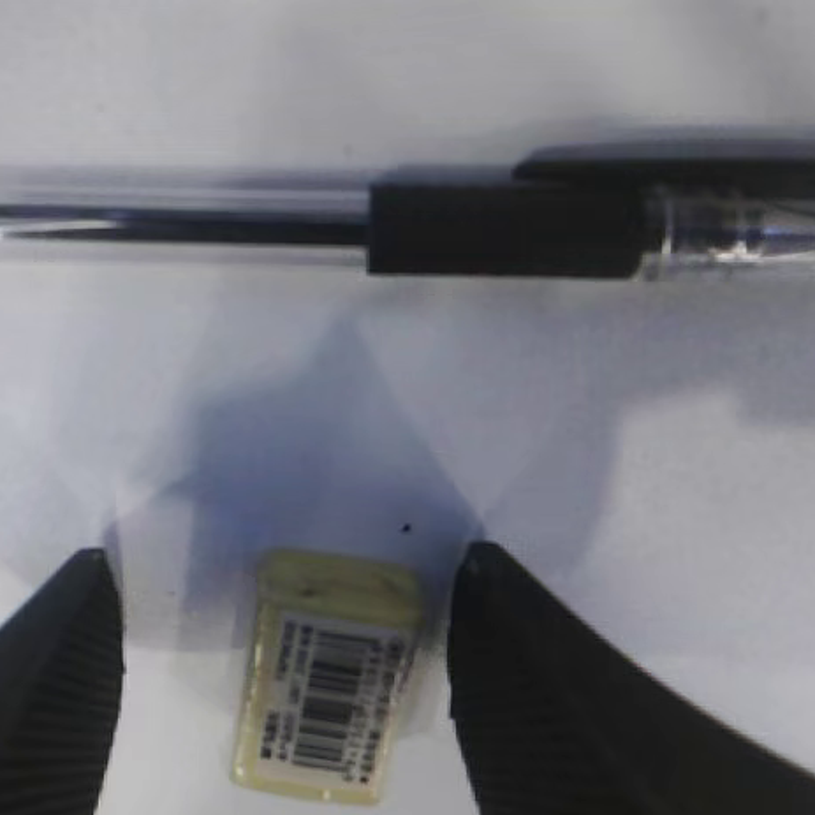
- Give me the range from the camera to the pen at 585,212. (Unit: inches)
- 3.7 inches
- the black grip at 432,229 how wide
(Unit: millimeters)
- 10 millimeters
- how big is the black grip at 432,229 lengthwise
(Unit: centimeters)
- 3.0 centimeters
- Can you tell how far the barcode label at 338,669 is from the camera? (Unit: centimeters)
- 11.3 centimeters
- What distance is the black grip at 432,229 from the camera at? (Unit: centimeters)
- 9.5 centimeters
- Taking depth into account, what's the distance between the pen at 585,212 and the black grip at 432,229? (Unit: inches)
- 0.7 inches
